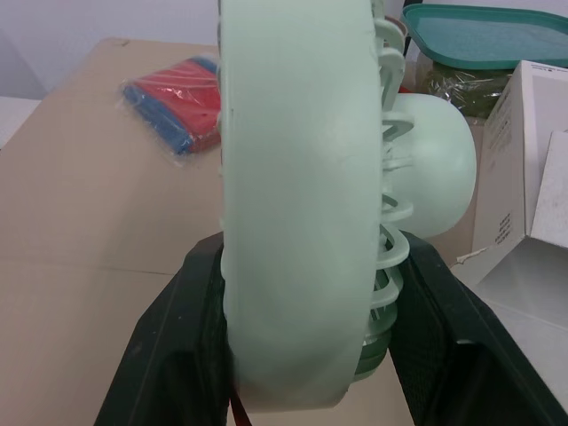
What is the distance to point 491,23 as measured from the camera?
0.47 m

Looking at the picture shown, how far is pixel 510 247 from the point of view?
0.24 meters

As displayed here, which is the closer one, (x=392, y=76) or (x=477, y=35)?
(x=392, y=76)

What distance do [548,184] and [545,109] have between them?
114mm

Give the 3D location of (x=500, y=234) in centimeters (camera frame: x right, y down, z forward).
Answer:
(16.6, 1.8, 27.0)

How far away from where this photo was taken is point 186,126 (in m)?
0.38

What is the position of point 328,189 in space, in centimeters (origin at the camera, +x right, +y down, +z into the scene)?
(0.7, -0.4, 5.8)

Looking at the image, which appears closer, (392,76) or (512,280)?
(392,76)

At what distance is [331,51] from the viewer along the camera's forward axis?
60 millimetres

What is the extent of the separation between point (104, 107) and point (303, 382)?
1.579ft

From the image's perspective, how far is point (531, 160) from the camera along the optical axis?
273 millimetres

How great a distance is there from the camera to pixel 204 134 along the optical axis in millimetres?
380

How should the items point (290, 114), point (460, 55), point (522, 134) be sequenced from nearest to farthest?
point (290, 114)
point (522, 134)
point (460, 55)

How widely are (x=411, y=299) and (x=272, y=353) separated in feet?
0.09

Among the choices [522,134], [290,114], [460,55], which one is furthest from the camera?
[460,55]

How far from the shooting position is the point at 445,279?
0.07 meters

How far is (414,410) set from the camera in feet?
0.22

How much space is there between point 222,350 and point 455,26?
1.802 feet

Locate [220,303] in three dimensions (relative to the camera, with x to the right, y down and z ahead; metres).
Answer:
(-0.012, 0.017, 0.064)

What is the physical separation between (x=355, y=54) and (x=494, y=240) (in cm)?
27.0

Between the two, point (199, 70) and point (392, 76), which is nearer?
point (392, 76)

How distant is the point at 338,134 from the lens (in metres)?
0.06
